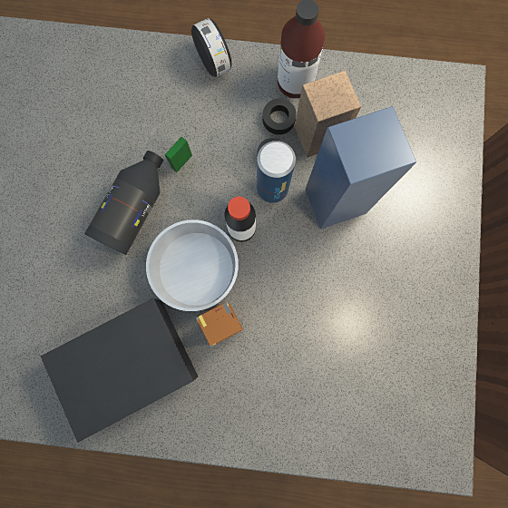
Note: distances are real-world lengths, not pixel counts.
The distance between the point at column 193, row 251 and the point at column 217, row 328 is 17 cm.
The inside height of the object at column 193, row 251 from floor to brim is 5 cm.
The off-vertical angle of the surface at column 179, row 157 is 1 deg.
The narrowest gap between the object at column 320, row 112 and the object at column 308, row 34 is 5 cm.
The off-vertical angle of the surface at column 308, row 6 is 90 deg.
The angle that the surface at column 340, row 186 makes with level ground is 90 deg.
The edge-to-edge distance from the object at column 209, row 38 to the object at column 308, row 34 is 8 cm.
